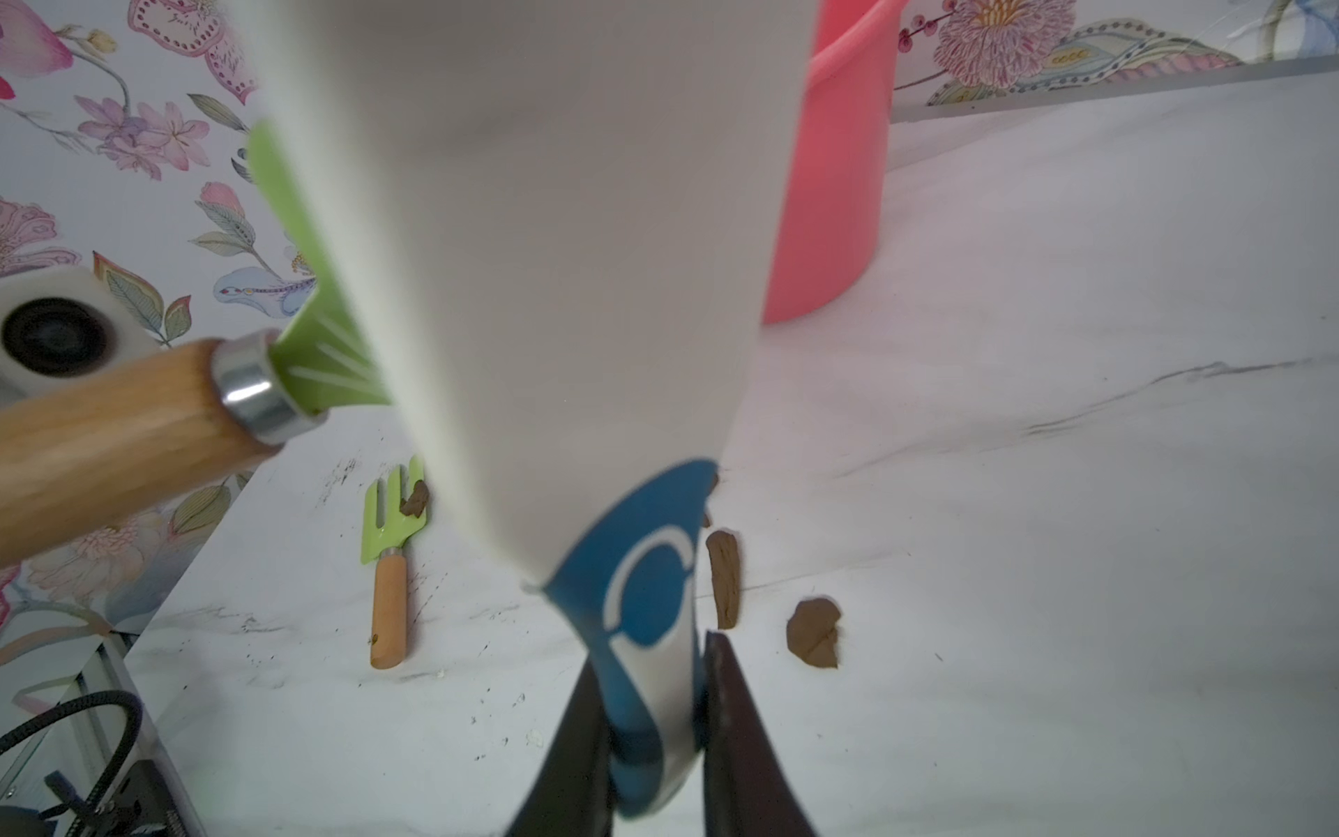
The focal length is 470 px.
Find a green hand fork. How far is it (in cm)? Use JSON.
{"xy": [383, 536], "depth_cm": 42.5}
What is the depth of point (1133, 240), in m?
0.292
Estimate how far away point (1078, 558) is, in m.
0.231
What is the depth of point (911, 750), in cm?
22.2
